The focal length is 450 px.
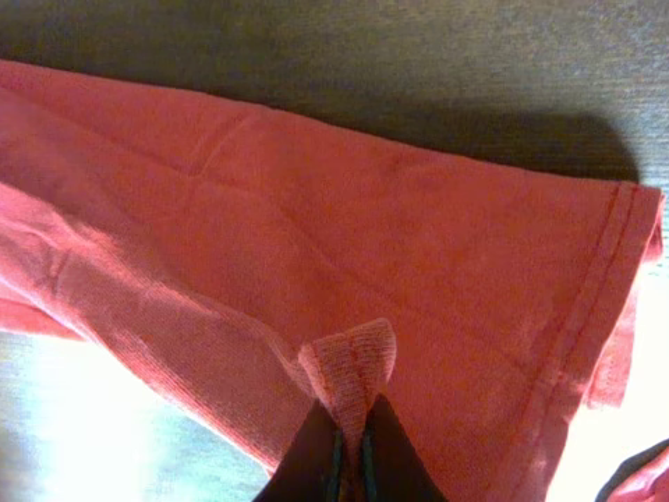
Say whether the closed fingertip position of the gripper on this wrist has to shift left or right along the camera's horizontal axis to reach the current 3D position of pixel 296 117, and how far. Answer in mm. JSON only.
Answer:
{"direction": "left", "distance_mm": 22}

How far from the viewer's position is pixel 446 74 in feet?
0.633

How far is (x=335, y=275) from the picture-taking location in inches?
8.67

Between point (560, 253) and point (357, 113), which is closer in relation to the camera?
point (560, 253)

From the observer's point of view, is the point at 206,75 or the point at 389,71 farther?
the point at 206,75

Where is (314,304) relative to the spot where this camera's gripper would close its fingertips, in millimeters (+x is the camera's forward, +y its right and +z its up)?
(119, -12, 9)

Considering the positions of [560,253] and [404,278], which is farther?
[404,278]

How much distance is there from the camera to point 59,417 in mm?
395

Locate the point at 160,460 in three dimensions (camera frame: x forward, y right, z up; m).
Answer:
(0.379, -0.144, -0.174)

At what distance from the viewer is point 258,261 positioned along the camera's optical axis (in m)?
0.220

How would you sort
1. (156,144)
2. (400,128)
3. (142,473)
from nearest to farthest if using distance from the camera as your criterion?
(400,128) < (156,144) < (142,473)

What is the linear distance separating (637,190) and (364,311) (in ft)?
0.415

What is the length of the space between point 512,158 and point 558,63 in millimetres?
42

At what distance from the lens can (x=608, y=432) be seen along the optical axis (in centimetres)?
24.4

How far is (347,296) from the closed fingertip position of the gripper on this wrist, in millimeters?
122

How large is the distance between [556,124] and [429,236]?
72 mm

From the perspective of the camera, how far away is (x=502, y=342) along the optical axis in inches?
7.55

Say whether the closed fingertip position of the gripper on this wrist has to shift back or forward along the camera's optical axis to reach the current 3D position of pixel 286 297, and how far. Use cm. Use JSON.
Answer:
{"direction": "forward", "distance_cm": 11.9}

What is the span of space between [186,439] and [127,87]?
0.261 m

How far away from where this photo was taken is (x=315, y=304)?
214 mm

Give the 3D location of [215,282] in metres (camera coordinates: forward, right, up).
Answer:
(0.220, -0.057, -0.015)

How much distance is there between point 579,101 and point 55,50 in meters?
0.263

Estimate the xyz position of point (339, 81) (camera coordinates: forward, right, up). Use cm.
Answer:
(20.8, 0.2, 7.8)

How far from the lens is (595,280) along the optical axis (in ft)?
0.597

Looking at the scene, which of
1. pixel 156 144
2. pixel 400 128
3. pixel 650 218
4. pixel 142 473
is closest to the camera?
pixel 650 218

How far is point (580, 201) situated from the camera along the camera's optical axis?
19.0 cm

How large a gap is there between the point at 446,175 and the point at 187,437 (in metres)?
0.285
